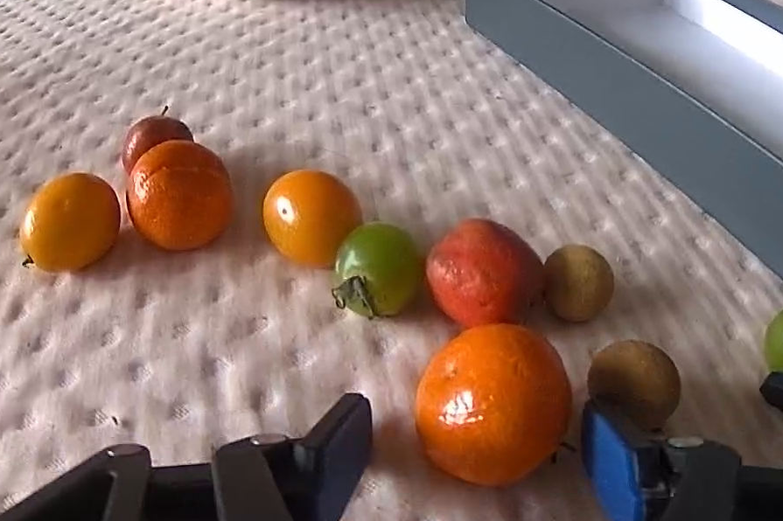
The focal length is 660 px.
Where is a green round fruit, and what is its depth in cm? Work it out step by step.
Pixel: (380, 267)
Edge pixels: (377, 317), (381, 222)
Size in pixels = √((381 − 377)² + (317 − 222)²) = 95 px
True size ≈ 2.8 cm
Distance = focal length × true size ÷ size in pixels = 660 × 2.8 ÷ 95 = 19.5 cm
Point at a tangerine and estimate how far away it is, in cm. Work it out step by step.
Pixel: (496, 394)
Edge pixels: (426, 455), (558, 355)
Size in pixels = √((558 − 426)² + (455 − 355)²) = 166 px
True size ≈ 3.9 cm
Distance = focal length × true size ÷ size in pixels = 660 × 3.9 ÷ 166 = 15.5 cm
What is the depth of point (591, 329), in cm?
20.4
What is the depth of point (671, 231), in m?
0.25
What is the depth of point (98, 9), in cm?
37.7
